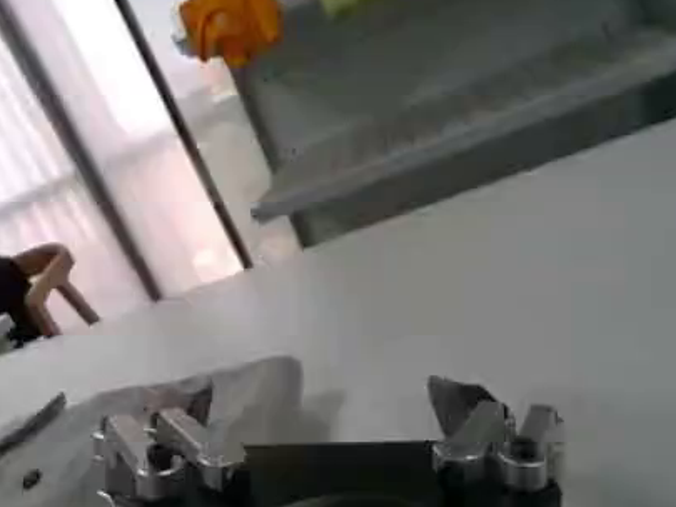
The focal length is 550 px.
**Question:** camera to the point at <513, 59> distance pls
A) 0.88 m
B) 1.36 m
C) 2.11 m
D) 3.27 m
**Answer:** B

**Question:** what depth is the point at <348, 289> at
A) 0.48 m
B) 4.10 m
C) 0.98 m
D) 2.00 m
**Answer:** A

**Question:** what is distance of the point at <59, 35> to the camera
A) 3.56 m
B) 1.68 m
**Answer:** B

**Question:** Is the point at <316, 70> out past 1.1 m from the camera?
A) Yes
B) No
**Answer:** A

**Question:** Tell me the distance from the camera to the point at <509, 337>.
A) 0.69 m
B) 0.33 m
**Answer:** B

